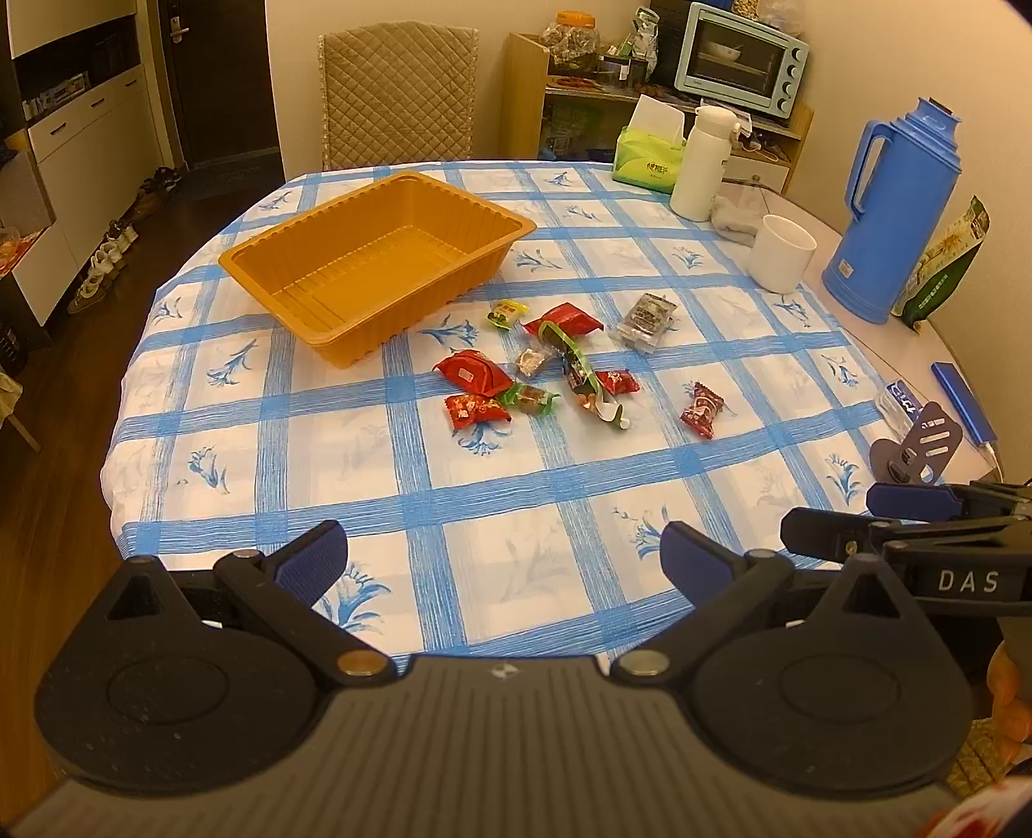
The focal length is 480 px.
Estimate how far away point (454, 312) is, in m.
0.477
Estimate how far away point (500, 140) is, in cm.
140.6
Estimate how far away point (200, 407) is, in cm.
37.9
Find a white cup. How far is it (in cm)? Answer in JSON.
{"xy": [782, 251], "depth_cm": 51.5}
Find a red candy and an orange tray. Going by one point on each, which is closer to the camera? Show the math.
Red candy: at (471, 370), depth ≈ 39.9 cm
Orange tray: at (374, 260), depth ≈ 52.7 cm
Comparison: 39.9 < 52.7
Closer to the camera: red candy
